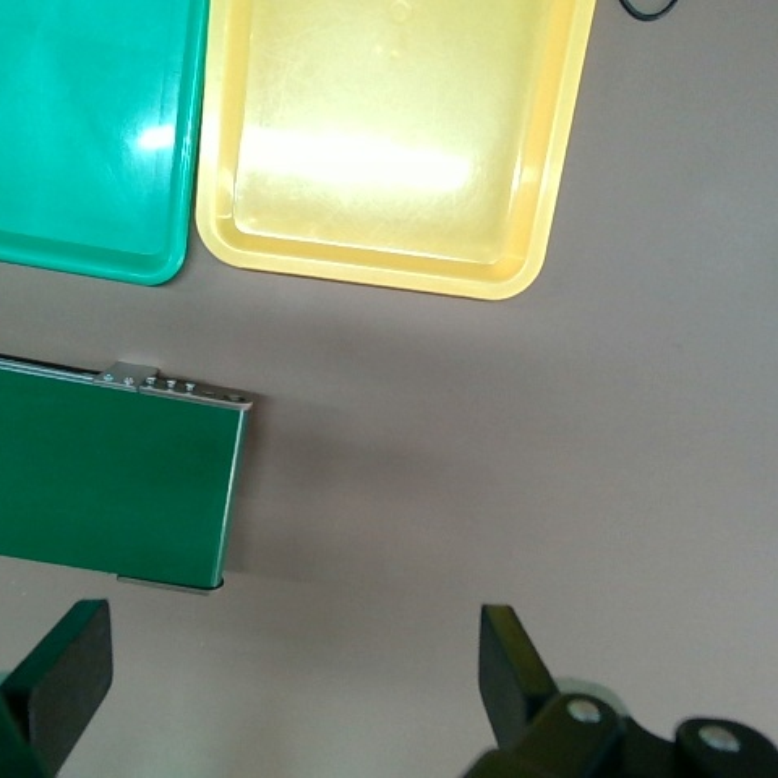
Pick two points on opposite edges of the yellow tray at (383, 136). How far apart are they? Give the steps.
Real span ≈ 26.4 cm
Edges: (203, 124), (564, 151)
Span in pixels = √((564 − 203)² + (151 − 124)²) = 362 px
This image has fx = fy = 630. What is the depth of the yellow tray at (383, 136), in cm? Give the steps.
Distance from the camera = focal length × real span ÷ span in pixels = 630 × 26.4 ÷ 362 = 45.9 cm
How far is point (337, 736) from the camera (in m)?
0.617
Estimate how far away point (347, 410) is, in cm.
53.2
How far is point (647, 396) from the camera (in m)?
0.534
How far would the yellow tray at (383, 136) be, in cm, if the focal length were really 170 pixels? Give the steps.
Distance from the camera = focal length × real span ÷ span in pixels = 170 × 26.4 ÷ 362 = 12.4 cm
